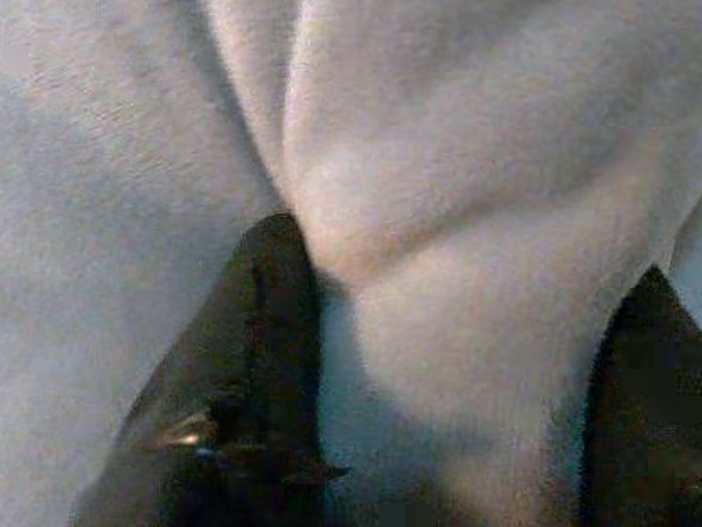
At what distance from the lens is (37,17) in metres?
0.09

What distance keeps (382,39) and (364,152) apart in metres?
0.01

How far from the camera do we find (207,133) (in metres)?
0.09

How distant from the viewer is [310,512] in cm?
7.3

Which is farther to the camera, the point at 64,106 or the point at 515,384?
the point at 64,106

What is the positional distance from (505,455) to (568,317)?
16mm

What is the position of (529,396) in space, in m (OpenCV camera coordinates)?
(0.018, 0.013, 0.070)

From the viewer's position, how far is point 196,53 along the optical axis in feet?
0.29

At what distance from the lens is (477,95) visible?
0.07 m

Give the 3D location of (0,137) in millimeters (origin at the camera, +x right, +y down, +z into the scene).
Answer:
(-50, -18, 100)

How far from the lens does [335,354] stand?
80 mm

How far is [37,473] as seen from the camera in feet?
0.31

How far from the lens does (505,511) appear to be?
2.86 inches

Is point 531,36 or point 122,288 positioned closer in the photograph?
point 531,36

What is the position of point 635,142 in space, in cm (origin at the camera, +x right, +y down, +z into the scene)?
(2.8, -1.2, 6.5)

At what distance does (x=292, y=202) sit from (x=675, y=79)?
47 millimetres

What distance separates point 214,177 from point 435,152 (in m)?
0.04

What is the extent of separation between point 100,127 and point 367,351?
0.05m

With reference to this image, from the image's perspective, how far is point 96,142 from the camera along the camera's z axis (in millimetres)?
97

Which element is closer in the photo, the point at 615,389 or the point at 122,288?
the point at 615,389

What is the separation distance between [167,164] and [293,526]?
51mm
